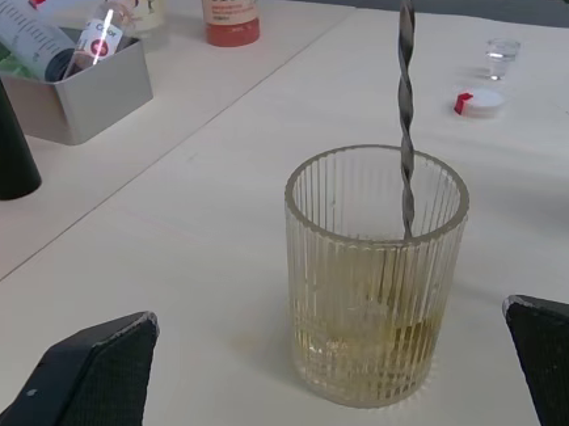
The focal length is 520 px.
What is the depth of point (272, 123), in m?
0.439
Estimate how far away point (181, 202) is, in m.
0.360
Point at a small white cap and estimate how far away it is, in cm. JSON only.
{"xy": [475, 102], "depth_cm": 42.4}
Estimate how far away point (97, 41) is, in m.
0.426
